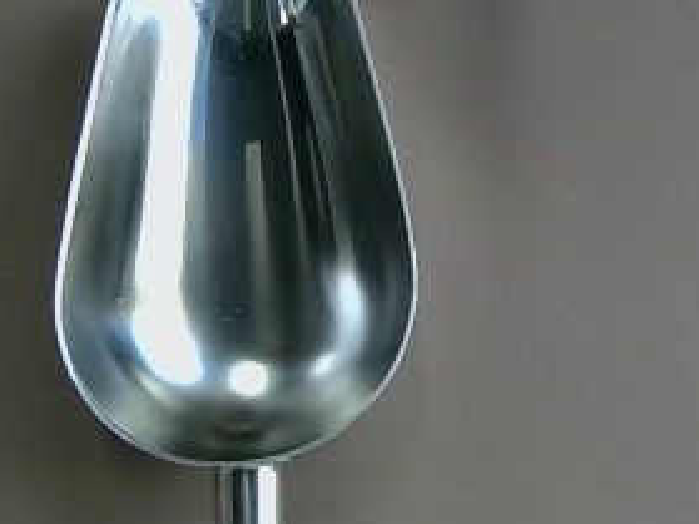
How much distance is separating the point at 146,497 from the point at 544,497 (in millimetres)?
121

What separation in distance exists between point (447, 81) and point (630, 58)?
55 mm

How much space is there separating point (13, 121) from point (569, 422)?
190 mm

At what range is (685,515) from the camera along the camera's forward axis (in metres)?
0.337

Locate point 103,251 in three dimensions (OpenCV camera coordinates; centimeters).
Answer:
(-6.7, -0.2, 33.2)

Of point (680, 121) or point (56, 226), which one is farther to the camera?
point (56, 226)

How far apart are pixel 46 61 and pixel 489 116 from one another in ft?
0.439

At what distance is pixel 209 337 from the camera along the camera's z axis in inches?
12.97

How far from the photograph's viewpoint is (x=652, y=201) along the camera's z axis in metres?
0.341

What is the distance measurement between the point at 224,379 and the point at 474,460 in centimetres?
7.9

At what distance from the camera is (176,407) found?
0.323m

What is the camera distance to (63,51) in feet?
1.200

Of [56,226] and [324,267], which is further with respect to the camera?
[56,226]

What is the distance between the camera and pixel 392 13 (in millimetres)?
354

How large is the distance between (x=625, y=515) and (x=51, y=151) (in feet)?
0.671

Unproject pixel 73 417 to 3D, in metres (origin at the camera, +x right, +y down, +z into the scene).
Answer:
(-0.083, 0.047, 0.362)

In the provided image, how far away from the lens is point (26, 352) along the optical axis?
364 millimetres

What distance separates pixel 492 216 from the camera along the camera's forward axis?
0.347 metres

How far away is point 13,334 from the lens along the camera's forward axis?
0.365m

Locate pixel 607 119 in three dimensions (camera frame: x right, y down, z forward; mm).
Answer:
(77, -43, 344)
